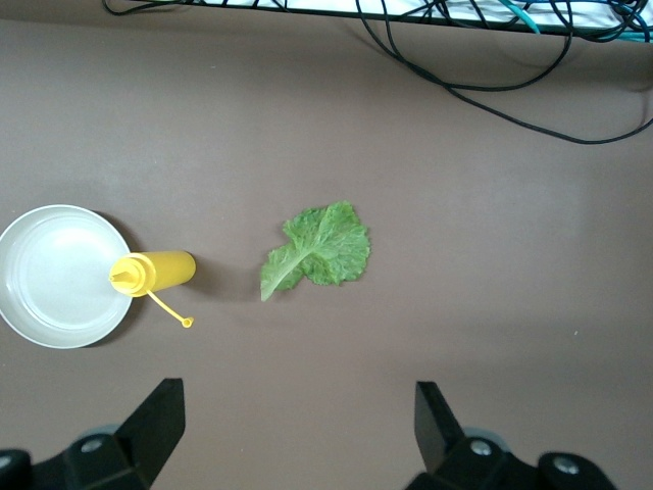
Suppose the camera were aimed squarely at the lettuce leaf. Which way, right or left, should it pan to center the yellow squeeze bottle seen at (139, 275)? Answer: left
If the robot finishes with the lettuce leaf and moves on to the yellow squeeze bottle seen at (139, 275), is its sideways motion in the image to the left or right? Answer: left
